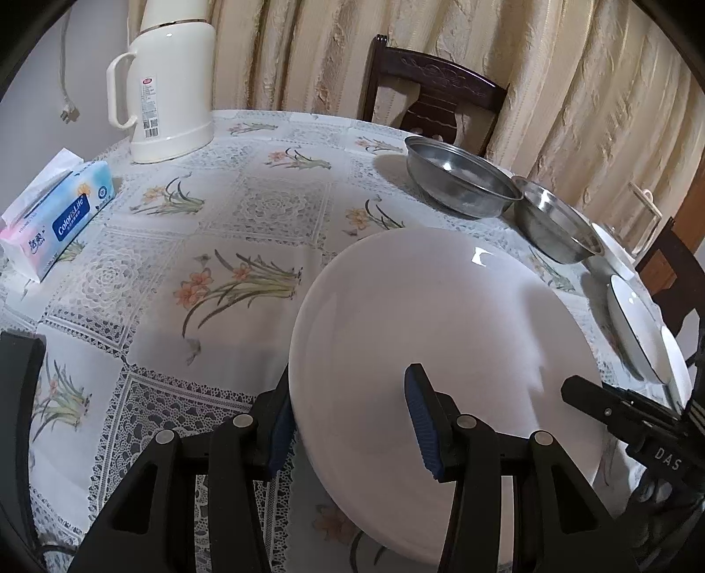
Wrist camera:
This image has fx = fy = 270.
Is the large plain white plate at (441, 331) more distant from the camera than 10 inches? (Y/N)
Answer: N.
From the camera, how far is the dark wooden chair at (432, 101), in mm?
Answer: That's 567 millimeters.
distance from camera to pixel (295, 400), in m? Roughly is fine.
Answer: 0.09 meters.
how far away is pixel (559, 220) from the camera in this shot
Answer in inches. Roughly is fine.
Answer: The depth is 12 inches.
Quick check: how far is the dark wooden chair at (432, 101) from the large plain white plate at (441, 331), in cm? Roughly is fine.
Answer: 71 centimeters or so.
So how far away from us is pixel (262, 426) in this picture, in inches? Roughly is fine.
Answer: About 3 inches.
